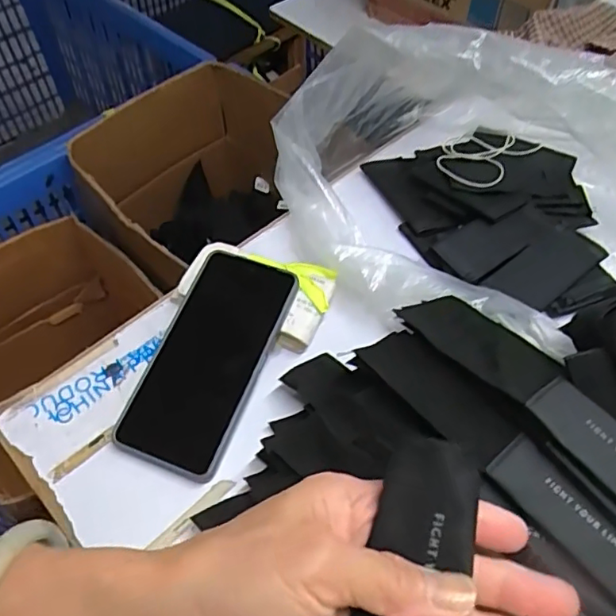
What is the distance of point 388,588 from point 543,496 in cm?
14.5

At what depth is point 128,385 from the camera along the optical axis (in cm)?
41.8

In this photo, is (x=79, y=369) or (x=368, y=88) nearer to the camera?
(x=79, y=369)

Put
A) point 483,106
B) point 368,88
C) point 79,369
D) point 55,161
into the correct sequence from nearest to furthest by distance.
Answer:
1. point 79,369
2. point 368,88
3. point 483,106
4. point 55,161

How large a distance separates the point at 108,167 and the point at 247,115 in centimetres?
32.2

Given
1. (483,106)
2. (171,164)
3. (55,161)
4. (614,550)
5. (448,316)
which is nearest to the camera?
(614,550)

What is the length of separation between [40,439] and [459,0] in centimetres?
74.3

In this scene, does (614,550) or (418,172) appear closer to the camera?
(614,550)

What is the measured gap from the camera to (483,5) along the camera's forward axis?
0.747 meters

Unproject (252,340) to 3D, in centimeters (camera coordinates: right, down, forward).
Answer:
(-4.1, 2.4, 41.3)

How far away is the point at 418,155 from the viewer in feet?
1.875

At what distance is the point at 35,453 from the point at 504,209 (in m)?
0.424

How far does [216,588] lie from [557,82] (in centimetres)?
40.3

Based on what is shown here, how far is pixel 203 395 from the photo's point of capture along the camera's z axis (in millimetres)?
400

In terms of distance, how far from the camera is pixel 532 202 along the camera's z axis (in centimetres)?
50.2

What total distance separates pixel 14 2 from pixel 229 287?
1.433 meters

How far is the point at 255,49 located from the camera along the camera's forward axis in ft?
4.295

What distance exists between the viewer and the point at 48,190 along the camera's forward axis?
3.377 feet

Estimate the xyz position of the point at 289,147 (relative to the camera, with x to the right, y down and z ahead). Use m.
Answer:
(-0.016, -0.142, 0.494)

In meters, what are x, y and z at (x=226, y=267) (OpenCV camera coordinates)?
(-0.064, -0.032, 0.444)

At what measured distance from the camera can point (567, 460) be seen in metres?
0.295

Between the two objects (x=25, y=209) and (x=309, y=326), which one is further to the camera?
(x=25, y=209)

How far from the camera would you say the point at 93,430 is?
40.0 cm
